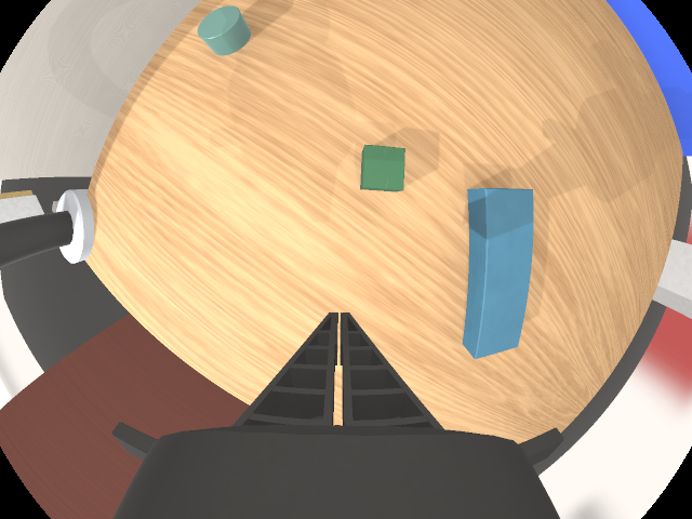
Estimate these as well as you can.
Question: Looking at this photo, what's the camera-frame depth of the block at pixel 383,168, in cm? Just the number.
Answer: 14.8

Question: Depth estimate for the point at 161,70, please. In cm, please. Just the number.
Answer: 14.0

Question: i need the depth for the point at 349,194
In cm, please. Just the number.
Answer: 17.5

